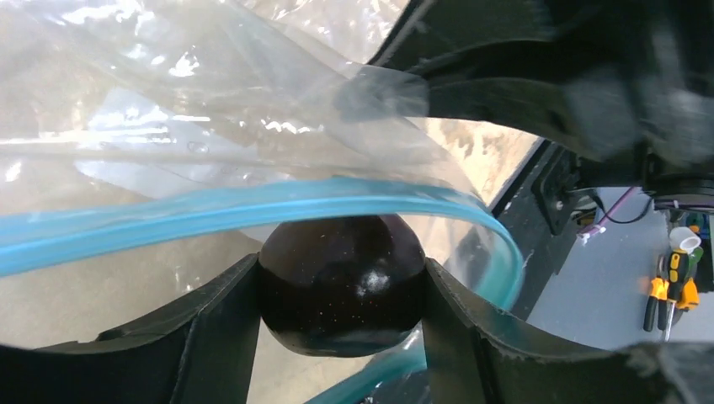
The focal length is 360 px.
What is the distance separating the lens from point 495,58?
10.4 centimetres

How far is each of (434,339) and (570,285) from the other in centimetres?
38.3

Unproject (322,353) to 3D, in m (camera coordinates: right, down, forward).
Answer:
(-0.013, 0.050, 0.121)

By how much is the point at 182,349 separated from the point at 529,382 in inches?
2.58

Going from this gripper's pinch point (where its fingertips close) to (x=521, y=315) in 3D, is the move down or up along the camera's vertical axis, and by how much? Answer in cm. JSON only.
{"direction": "down", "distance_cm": 8.4}

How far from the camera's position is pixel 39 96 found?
13.3cm

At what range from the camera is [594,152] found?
86 millimetres

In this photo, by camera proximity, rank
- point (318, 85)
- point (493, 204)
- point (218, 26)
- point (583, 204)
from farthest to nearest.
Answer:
1. point (583, 204)
2. point (493, 204)
3. point (318, 85)
4. point (218, 26)

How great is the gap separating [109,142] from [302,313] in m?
0.108

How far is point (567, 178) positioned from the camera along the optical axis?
0.394 m

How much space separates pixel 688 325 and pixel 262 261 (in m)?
0.973

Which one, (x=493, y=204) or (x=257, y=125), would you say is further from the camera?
(x=493, y=204)

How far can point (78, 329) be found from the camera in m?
0.142

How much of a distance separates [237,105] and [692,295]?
88.3cm

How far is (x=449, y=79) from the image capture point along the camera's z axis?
0.117 metres

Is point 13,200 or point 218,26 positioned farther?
point 218,26

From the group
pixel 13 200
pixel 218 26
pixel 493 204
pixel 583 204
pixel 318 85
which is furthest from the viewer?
pixel 583 204

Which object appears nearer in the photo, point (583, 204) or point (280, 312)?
point (280, 312)

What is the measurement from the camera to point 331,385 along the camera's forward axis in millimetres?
221

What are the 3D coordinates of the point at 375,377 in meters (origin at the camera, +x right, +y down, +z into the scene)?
(0.010, 0.116, 0.241)

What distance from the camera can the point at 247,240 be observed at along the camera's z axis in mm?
184

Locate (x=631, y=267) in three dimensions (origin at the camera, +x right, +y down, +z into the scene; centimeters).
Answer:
(42.8, 10.1, 57.1)

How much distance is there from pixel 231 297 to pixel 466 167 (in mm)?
241

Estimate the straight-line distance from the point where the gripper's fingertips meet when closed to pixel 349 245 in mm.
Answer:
34

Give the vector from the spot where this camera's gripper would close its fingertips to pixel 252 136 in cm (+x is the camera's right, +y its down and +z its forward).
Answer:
(-4.7, -5.8, 3.2)

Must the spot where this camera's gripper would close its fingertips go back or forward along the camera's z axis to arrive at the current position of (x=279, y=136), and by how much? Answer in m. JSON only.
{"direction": "forward", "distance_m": 0.039}

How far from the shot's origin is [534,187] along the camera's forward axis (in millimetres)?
361
